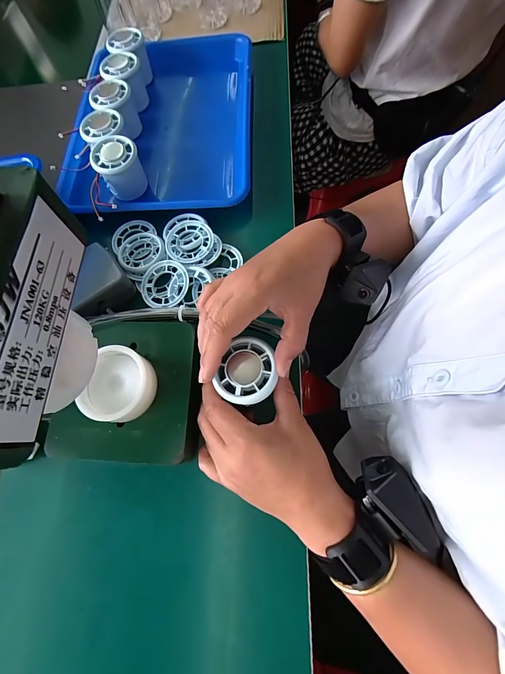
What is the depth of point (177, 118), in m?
0.404
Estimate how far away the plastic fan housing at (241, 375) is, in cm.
25.5
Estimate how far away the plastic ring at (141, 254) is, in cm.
36.5
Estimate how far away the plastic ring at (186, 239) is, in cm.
36.0
